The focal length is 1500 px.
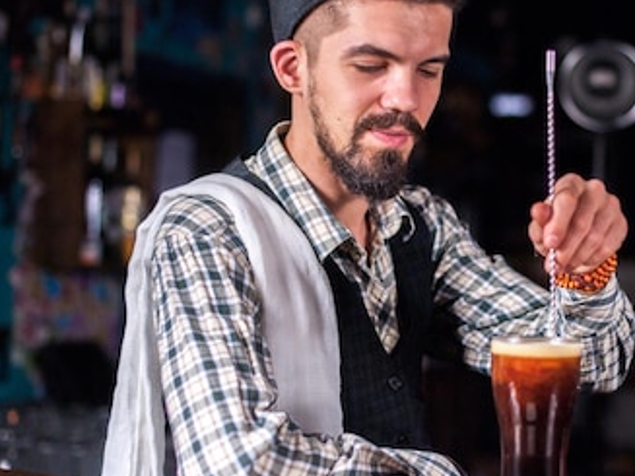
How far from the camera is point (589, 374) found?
234cm

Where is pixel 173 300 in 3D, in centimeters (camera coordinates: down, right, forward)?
(8, -18, 195)

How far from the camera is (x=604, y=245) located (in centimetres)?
200

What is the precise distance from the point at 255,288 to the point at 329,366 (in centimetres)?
16

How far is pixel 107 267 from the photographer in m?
5.24

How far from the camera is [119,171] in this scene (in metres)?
5.38

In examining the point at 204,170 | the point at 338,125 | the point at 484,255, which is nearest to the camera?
the point at 338,125

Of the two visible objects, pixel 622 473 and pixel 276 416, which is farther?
pixel 622 473

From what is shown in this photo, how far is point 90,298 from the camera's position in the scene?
568cm

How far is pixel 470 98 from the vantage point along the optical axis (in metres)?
10.3

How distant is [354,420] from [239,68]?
4908 millimetres

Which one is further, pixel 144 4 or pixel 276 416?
pixel 144 4

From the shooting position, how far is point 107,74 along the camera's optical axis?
5229 millimetres

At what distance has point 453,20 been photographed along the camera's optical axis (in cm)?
221

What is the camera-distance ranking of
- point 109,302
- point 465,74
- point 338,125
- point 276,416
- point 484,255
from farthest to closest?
point 465,74 > point 109,302 > point 484,255 > point 338,125 > point 276,416

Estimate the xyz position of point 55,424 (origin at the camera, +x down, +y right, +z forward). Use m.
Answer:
(0.55, -0.77, 4.46)

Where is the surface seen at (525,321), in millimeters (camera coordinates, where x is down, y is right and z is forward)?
(136, 339, 2441)

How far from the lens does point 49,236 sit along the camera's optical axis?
5127 millimetres

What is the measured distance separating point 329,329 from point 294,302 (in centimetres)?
8

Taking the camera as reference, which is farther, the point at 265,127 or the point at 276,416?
the point at 265,127

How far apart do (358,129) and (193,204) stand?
257mm

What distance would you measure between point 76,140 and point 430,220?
276cm

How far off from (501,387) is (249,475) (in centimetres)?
31
